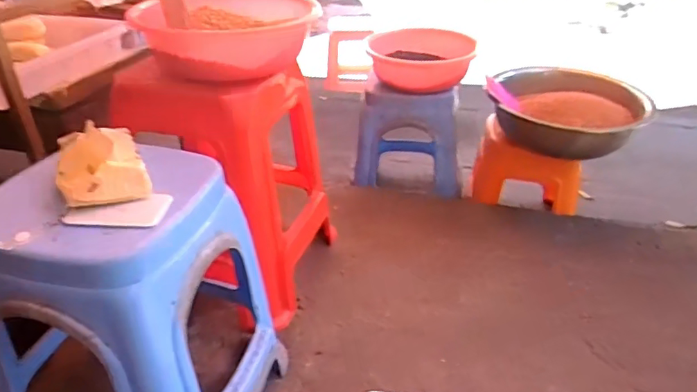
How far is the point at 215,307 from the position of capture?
1074 millimetres

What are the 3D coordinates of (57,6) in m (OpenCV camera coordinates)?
(-0.688, -0.448, 1.232)

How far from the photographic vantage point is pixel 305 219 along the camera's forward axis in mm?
1083

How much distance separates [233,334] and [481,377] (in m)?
0.488

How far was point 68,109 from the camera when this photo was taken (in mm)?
959

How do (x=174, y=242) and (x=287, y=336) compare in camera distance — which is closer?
(x=174, y=242)

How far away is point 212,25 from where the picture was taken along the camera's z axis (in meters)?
0.877

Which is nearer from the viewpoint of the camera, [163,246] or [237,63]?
[163,246]

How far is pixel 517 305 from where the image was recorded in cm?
109.6

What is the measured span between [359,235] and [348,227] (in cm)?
6.2

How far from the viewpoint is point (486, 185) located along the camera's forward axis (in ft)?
5.081

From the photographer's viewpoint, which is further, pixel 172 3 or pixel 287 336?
pixel 287 336

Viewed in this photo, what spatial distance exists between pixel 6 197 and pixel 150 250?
0.693 ft

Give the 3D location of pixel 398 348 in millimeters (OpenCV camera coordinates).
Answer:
(96, 293, 1000)

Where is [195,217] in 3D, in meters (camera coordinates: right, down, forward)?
(-0.189, 0.026, 0.644)

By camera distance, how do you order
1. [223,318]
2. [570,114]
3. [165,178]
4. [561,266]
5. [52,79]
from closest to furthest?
[165,178] < [52,79] < [223,318] < [561,266] < [570,114]

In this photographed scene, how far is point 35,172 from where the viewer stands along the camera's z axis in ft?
2.224

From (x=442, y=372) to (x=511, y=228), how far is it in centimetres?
53.5

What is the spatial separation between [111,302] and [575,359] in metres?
0.823

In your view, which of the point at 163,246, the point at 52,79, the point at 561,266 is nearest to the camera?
the point at 163,246

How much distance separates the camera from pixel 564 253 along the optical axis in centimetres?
129.6

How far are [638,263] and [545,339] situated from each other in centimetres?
39.9

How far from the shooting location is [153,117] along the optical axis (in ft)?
2.938
